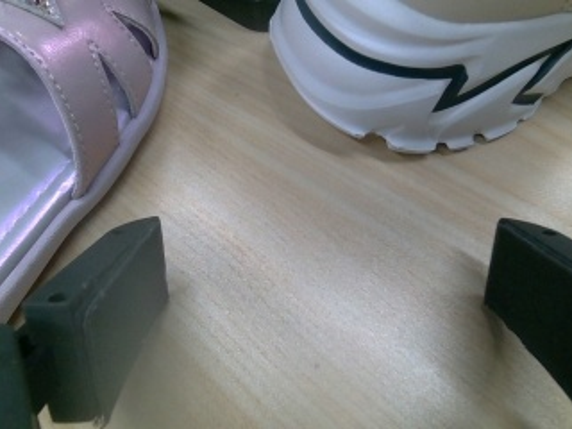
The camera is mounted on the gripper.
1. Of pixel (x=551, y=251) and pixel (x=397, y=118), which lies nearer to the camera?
pixel (x=551, y=251)
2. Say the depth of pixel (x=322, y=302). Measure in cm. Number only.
10.0
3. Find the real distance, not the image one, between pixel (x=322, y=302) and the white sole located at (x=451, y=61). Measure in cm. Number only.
6.9
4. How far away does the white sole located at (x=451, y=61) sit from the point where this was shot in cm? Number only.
9.6
